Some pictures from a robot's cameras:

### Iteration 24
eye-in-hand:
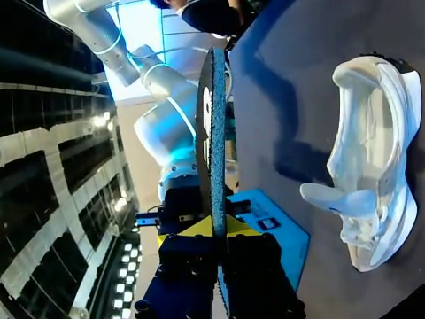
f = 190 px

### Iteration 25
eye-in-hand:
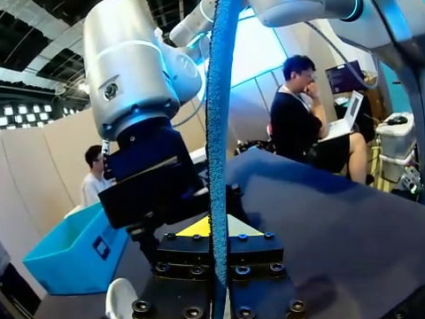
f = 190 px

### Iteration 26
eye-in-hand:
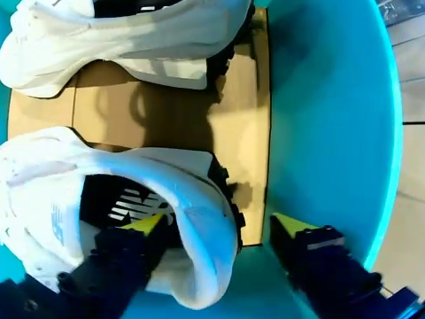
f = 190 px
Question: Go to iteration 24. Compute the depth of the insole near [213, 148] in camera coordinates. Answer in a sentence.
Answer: Measured from the camera, the insole near [213, 148] is 82 mm away.

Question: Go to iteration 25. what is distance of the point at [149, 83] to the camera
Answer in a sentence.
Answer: From the lens, the point at [149, 83] is about 156 mm away.

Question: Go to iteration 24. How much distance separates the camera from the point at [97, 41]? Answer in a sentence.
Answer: From where the picture was taken, the point at [97, 41] is about 356 mm away.

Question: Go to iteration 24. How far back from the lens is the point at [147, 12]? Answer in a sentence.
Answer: In camera coordinates, the point at [147, 12] has a depth of 1207 mm.

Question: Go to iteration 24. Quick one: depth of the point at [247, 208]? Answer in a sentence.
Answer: The camera sees the point at [247, 208] at a depth of 220 mm.

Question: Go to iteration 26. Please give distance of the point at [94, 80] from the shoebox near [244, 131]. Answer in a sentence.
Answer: Measured point to point, the point at [94, 80] and the shoebox near [244, 131] are 167 mm apart.

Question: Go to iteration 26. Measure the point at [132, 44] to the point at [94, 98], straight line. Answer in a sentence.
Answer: The vector from the point at [132, 44] to the point at [94, 98] has a length of 98 mm.

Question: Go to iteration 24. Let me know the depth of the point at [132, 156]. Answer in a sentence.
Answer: The point at [132, 156] sits 2386 mm from the camera.

